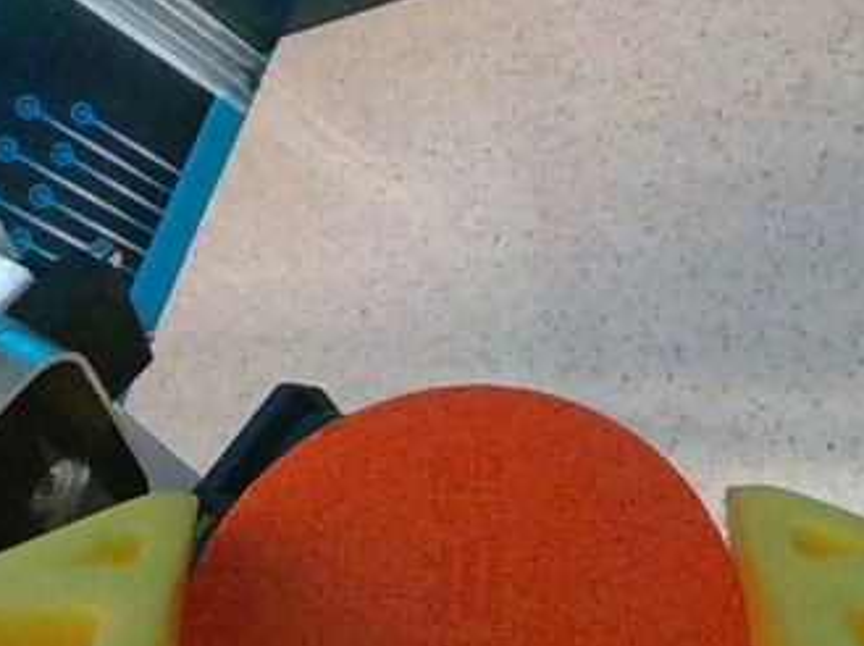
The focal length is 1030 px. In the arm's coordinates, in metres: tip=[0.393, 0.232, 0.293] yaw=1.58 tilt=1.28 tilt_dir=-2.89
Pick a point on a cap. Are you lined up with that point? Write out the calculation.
Cap: pixel (463, 597)
Spot straight below the gripper: (468, 555)
Gap right in the picture ≈ 0.008 m
Gap up in the picture ≈ -0.008 m
Picture right, in the arm's axes = (cos(yaw), sin(yaw)) = (cos(1.58), sin(1.58)) = (-0.009, 1.000)
Picture up, in the arm's axes = (-sin(yaw), cos(yaw)) = (-1.000, -0.009)
Move = gap right × picture right + gap up × picture up = 0.008 × (-0.009, 1.000) + (-0.008) × (-1.000, -0.009) = (0.008, 0.008) m
Goal = tip + move = (0.393, 0.232) + (0.008, 0.008) = (0.401, 0.240) m
Distance to move = √(0.008² + 0.008²) = 0.011 m
Lined up (within 0.02 m)? 0.011 < 0.02, so yes
